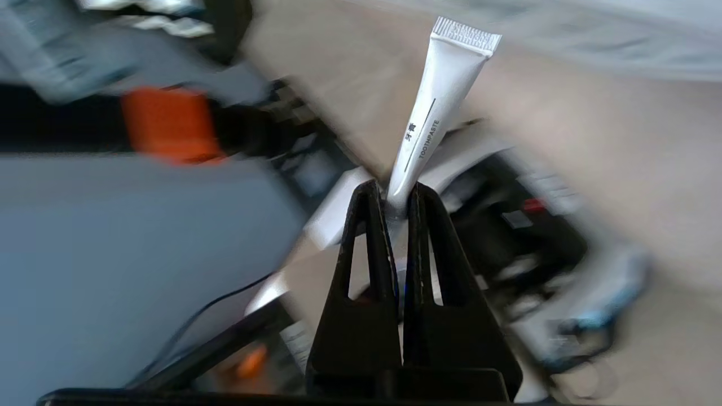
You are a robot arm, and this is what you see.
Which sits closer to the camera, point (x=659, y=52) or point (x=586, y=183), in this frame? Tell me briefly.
The nearer one is point (x=659, y=52).
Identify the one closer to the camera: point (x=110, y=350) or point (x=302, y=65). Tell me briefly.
That would be point (x=110, y=350).
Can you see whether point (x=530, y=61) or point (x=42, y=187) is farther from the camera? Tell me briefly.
Point (x=42, y=187) sits farther back.
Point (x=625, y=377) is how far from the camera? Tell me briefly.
Around 35.4 inches.
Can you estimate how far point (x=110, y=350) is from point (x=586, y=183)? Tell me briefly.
Somewhere around 48.1 inches.
